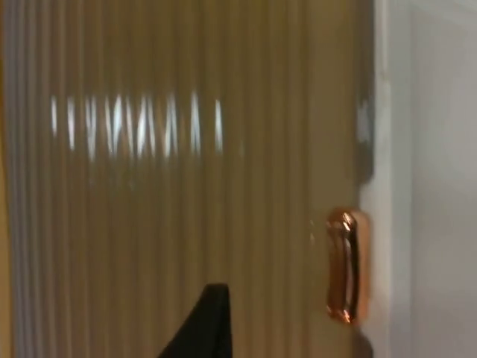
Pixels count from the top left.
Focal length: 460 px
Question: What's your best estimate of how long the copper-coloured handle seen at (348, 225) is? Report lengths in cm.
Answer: 4.9

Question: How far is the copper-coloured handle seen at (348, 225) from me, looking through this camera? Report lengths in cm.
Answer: 18.7

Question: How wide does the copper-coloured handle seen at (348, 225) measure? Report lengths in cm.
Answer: 1.5

